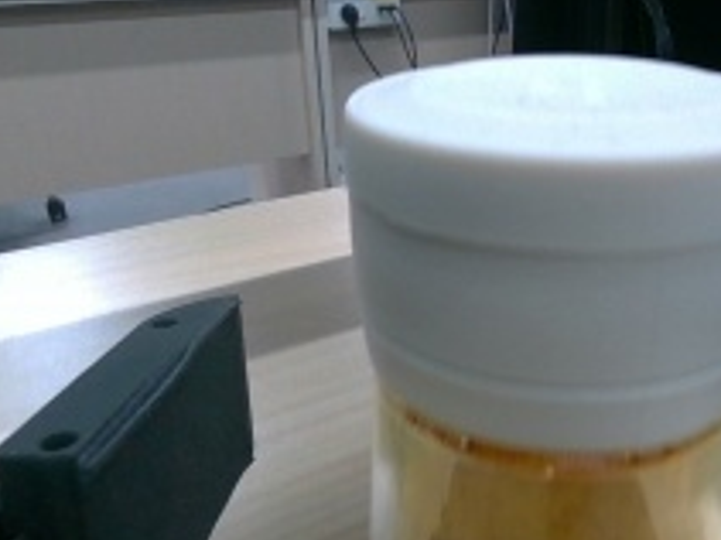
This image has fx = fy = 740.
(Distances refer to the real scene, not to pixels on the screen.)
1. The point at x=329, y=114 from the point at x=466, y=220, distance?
151.5 cm.
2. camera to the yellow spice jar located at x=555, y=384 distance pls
8.0 cm.
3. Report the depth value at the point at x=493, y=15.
166.6 cm.
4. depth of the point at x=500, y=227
7.4 cm.
